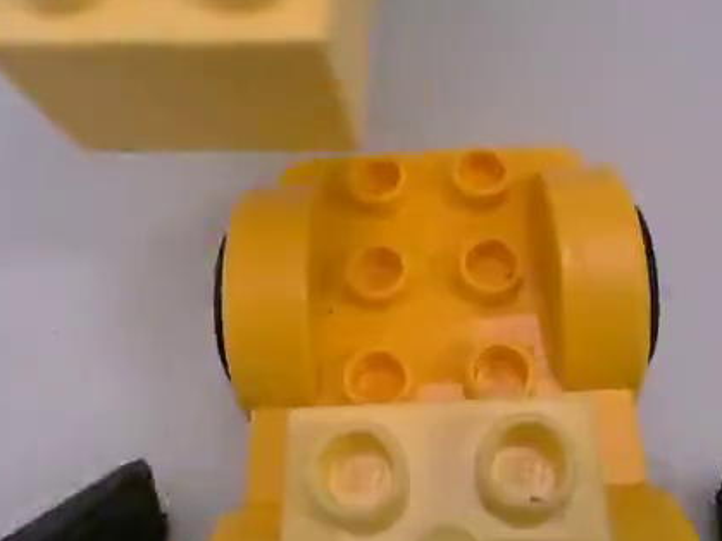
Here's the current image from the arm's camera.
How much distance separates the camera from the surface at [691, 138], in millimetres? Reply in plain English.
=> Measured from the camera, the surface at [691, 138] is 128 millimetres away.
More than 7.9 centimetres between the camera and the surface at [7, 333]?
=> Yes.
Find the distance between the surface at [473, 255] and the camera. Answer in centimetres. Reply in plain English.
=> The surface at [473, 255] has a depth from the camera of 9.4 centimetres.
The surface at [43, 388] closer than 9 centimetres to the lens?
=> No.
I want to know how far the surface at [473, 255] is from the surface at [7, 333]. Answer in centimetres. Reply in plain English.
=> The vector from the surface at [473, 255] to the surface at [7, 333] has a length of 8.7 centimetres.
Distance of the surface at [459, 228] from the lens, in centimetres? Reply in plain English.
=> In this image, the depth of the surface at [459, 228] is roughly 9.9 centimetres.
